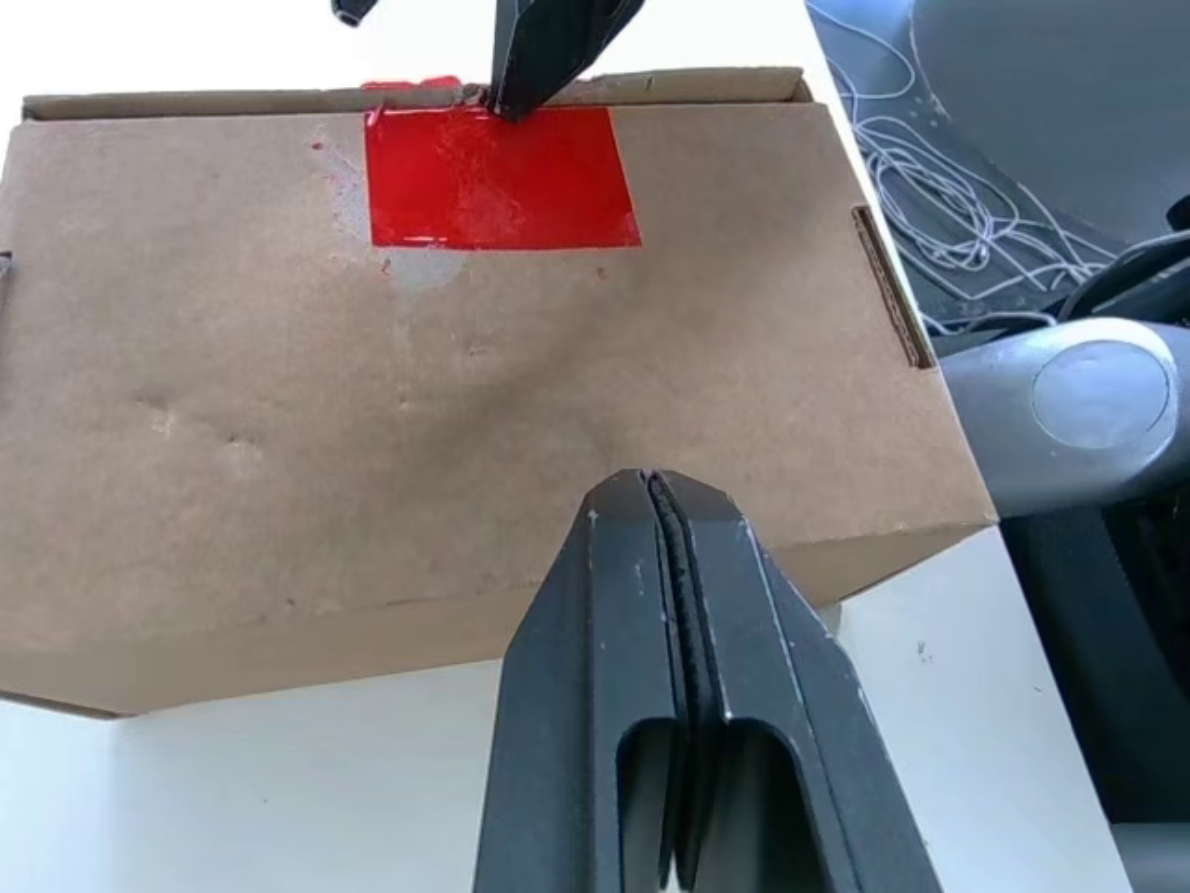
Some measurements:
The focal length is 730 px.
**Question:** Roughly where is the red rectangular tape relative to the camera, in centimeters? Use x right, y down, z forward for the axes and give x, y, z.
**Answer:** (-2.1, -4.2, 11.3)

